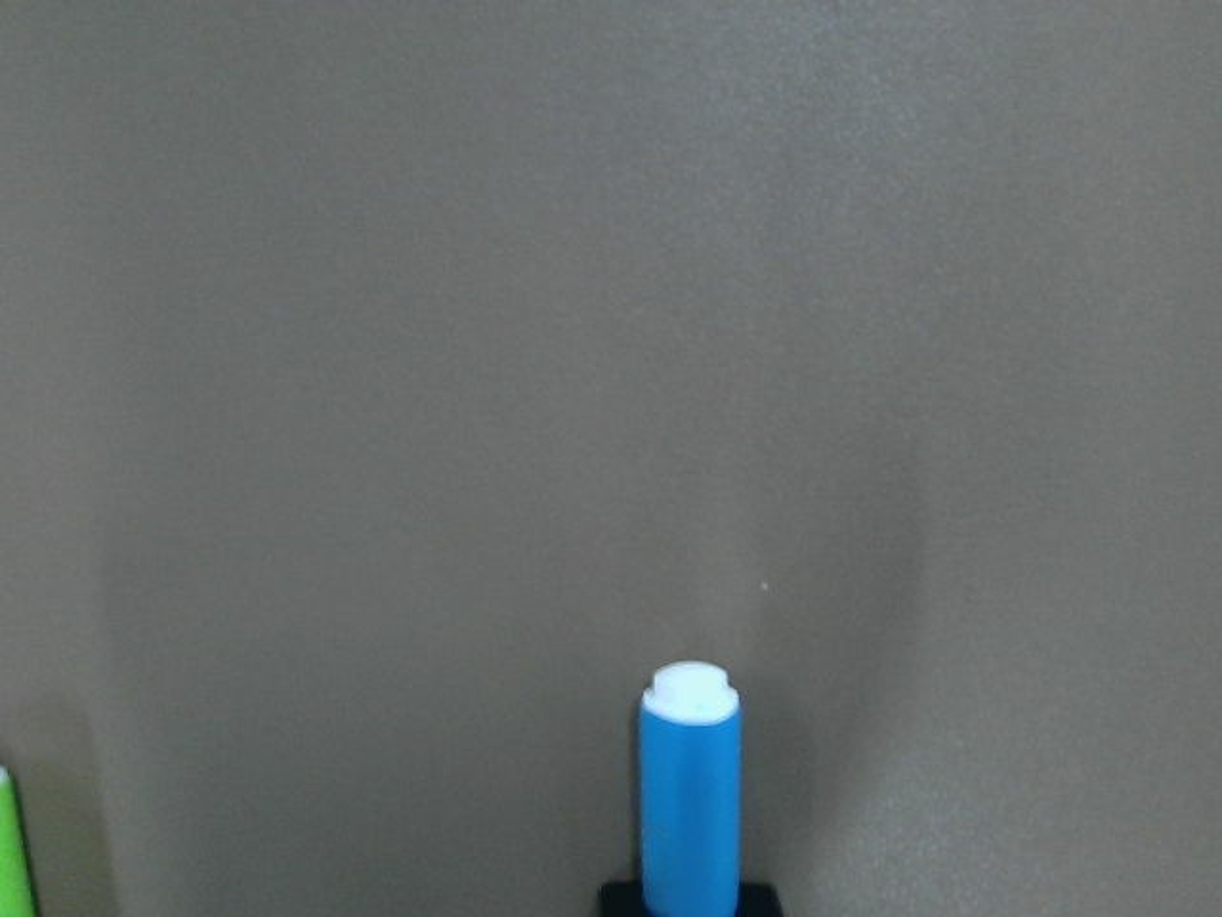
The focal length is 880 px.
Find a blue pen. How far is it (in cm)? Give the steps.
Position in the image: (690, 705)
Opposite edges: (642, 789), (737, 789)
Apparent span = 737 - 642 = 95 px
Actual span: about 1.4 cm
Distance from the camera = focal length * actual span / apparent span = 880 * 1.4 / 95 = 13.0 cm
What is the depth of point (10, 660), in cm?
14.5
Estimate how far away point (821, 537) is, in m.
0.14
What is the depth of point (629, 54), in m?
0.14
